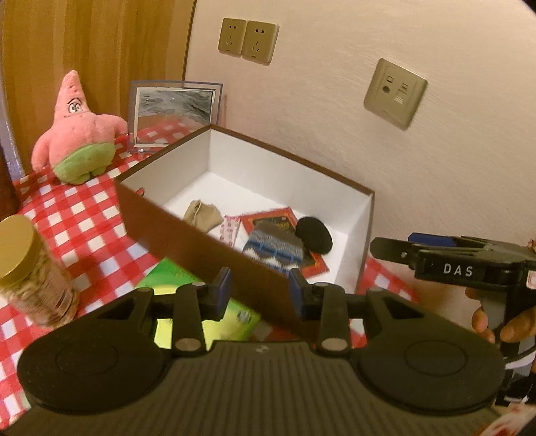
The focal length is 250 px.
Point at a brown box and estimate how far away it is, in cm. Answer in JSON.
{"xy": [220, 167], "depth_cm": 53.0}
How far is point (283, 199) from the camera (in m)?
0.503
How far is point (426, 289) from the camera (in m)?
0.392
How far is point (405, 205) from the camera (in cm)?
37.9
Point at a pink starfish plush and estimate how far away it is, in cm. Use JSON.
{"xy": [79, 149], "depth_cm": 38.6}
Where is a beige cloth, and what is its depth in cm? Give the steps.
Location: (201, 215)
Endpoints: (188, 207), (219, 224)
Size in the image = sqrt((219 - 188)**2 + (224 - 207)**2) = 35 px
Actual size ~ 6.2 cm
Distance = focal length * actual size / size in the image = 250 * 6.2 / 35 = 44.3 cm
